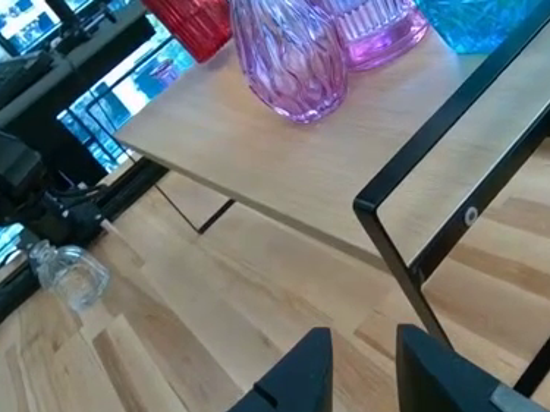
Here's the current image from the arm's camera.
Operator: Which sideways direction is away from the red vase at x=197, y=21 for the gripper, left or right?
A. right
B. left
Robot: A
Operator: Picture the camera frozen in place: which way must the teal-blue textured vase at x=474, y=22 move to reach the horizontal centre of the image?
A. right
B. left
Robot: B
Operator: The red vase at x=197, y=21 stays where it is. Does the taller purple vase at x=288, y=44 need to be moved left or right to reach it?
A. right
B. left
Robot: B
